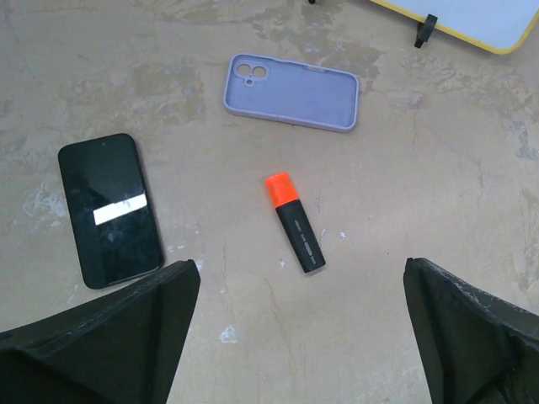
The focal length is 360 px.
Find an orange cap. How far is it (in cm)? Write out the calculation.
Pixel: (280, 185)
Endpoints: (275, 174), (287, 202)
Size in the image = √((287 - 275)² + (202 - 174)²) = 30 px
True size ≈ 3.2 cm
Distance from the camera = focal length × true size / size in the image = 360 × 3.2 / 30 = 38.4 cm
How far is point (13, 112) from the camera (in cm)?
36.2
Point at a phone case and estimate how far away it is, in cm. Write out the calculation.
Pixel: (280, 90)
Endpoints: (225, 81), (357, 103)
Size in the image = √((357 - 225)² + (103 - 81)²) = 134 px
True size ≈ 15.3 cm
Distance from the camera = focal length × true size / size in the image = 360 × 15.3 / 134 = 41.1 cm
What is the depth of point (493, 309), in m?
0.090
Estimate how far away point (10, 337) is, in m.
0.073
